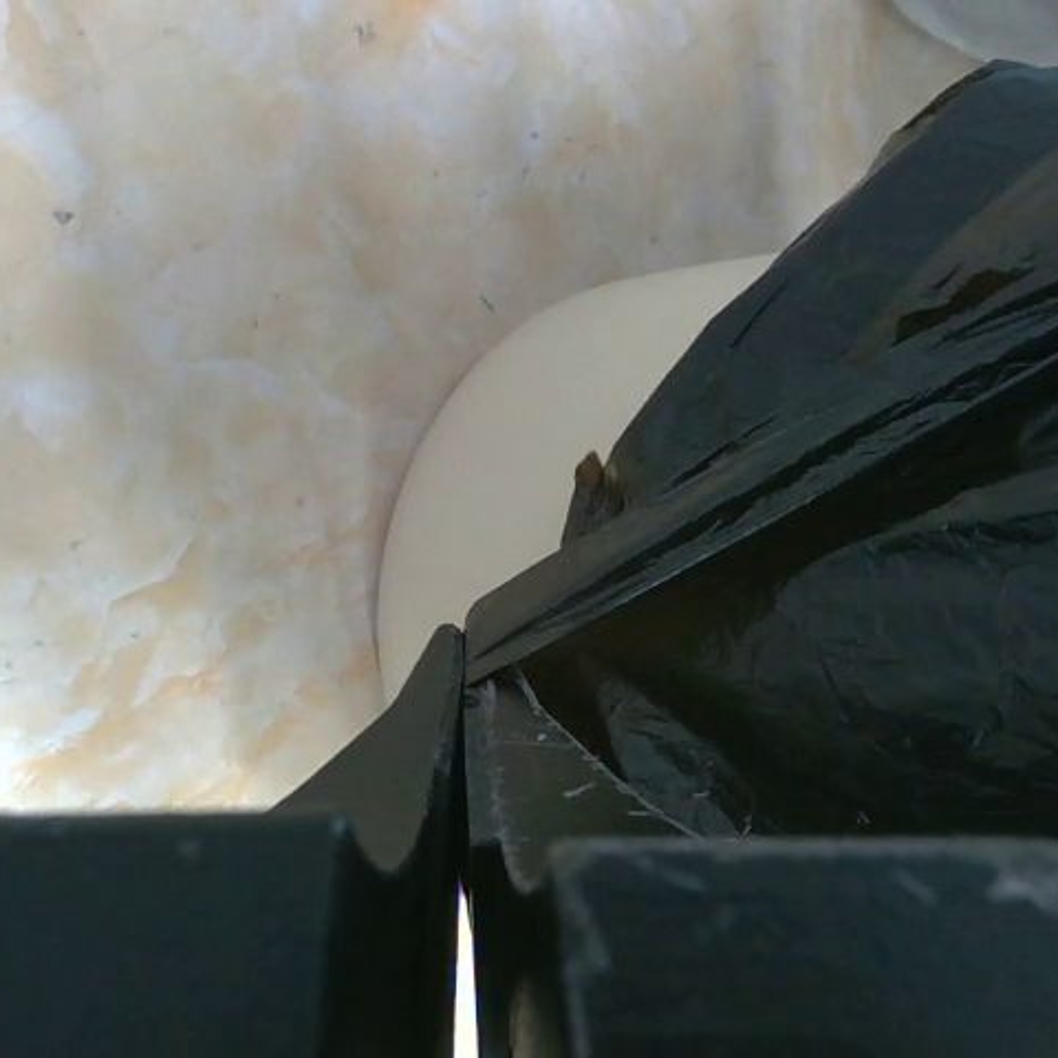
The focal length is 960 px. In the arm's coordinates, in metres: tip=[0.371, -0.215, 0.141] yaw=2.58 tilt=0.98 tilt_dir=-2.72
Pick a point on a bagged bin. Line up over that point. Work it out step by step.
Bagged bin: at (1032, 497)
Where the gripper would land: (160, 562)
Offset right in the picture ≈ 0.041 m
Offset up in the picture ≈ 0.027 m
Picture right, in the arm's axes = (cos(yaw), sin(yaw)) = (cos(2.58), sin(2.58)) = (-0.846, 0.533)
Picture up, in the arm's axes = (-sin(yaw), cos(yaw)) = (-0.533, -0.846)
Move = offset right × picture right + offset up × picture up = 0.041 × (-0.846, 0.533) + 0.027 × (-0.533, -0.846) = (-0.049, -0.001) m
New position = tip + move = (0.371, -0.215) + (-0.049, -0.001) = (0.322, -0.216) m
Distance to move = √((-0.049)² + (-0.001)²) = 0.049 m
Lined up before moving (within 0.02 m)? 0.049 ≥ 0.02, so no
